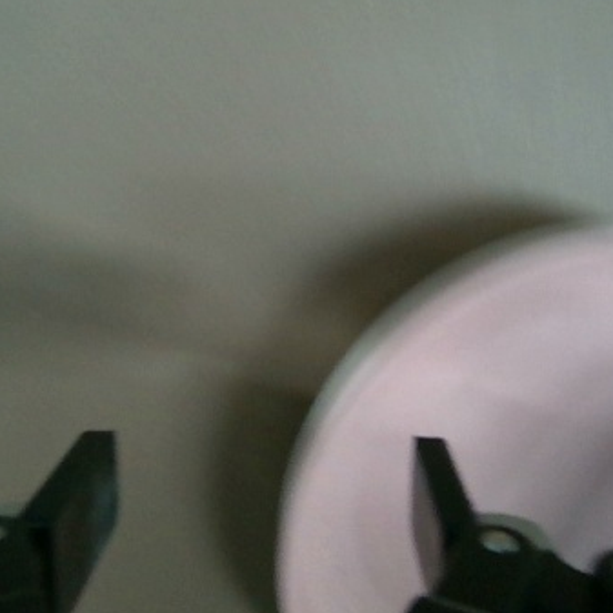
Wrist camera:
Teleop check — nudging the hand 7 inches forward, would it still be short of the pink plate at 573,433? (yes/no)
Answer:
no
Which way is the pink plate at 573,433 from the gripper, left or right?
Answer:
My answer: right.
